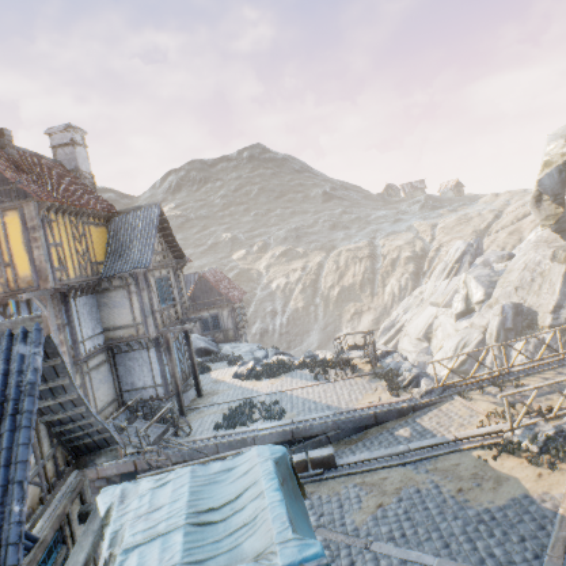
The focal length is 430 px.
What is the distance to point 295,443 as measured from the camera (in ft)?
55.2

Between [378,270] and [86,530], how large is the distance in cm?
6505

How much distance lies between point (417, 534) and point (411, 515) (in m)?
0.65

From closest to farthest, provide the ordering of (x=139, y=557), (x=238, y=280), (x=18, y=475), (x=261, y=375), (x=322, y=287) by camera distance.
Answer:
(x=18, y=475), (x=139, y=557), (x=261, y=375), (x=322, y=287), (x=238, y=280)

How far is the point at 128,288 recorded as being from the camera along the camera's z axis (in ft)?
63.1

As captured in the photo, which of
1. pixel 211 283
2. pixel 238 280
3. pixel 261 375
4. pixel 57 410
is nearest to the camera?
pixel 57 410

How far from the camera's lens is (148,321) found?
1937cm

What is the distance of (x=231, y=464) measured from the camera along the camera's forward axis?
8.08m

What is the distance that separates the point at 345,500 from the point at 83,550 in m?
7.10

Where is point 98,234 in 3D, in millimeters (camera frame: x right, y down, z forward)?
(-8276, -2233, 19446)

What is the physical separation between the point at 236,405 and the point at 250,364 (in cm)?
492

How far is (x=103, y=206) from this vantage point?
19876 mm

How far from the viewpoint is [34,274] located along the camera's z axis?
1502 centimetres

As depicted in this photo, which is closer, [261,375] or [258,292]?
[261,375]

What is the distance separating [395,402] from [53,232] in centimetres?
1414

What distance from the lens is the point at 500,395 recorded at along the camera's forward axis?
12.5 meters

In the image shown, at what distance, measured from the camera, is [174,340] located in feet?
65.5

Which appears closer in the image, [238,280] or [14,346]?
[14,346]

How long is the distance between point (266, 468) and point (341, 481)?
593 cm

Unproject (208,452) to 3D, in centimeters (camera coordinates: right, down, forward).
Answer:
(-278, 628, 1668)

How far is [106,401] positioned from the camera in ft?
61.8

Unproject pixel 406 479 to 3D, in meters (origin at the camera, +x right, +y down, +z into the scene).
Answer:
(3.30, 5.22, 11.94)
